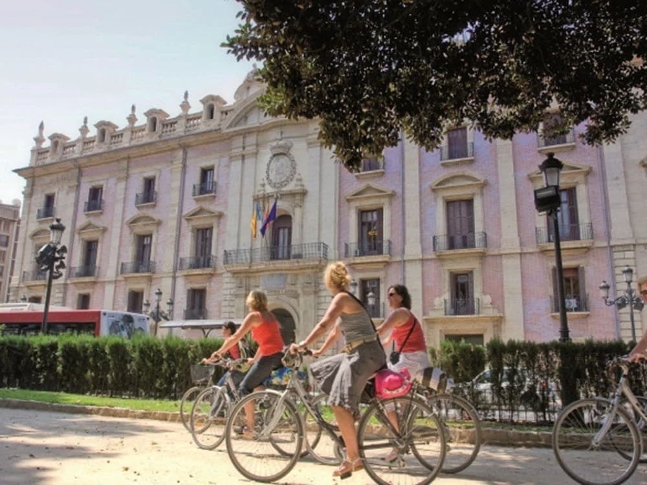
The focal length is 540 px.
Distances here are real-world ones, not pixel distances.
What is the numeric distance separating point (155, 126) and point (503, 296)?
21754 millimetres

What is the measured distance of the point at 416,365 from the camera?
579 centimetres

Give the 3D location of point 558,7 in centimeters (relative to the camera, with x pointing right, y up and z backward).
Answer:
(344, 344, -795)

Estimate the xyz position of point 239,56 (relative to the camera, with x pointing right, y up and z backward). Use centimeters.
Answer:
(-131, 289, -844)

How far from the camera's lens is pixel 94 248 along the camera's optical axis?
105 ft

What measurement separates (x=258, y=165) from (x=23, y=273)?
1666cm

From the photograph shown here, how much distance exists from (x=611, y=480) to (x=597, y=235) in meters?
18.1

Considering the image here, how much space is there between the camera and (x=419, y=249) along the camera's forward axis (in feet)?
76.8

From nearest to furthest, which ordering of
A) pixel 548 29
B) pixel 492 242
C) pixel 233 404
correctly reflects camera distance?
pixel 233 404 → pixel 548 29 → pixel 492 242

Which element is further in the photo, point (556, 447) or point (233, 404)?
point (233, 404)

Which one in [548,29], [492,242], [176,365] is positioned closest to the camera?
[548,29]

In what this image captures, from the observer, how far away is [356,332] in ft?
15.4

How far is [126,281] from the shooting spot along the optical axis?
97.1 feet

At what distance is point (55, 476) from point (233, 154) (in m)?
24.8

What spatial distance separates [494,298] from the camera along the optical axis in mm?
21781

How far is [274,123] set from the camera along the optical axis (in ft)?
89.8

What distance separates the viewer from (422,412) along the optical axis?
455 centimetres

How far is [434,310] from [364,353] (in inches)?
730

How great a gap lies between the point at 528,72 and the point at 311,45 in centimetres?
359

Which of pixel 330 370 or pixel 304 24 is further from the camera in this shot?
pixel 304 24

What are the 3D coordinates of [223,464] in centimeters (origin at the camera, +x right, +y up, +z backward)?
(-100, -223, -544)

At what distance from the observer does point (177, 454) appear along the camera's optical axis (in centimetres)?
589

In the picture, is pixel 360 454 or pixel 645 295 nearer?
pixel 360 454
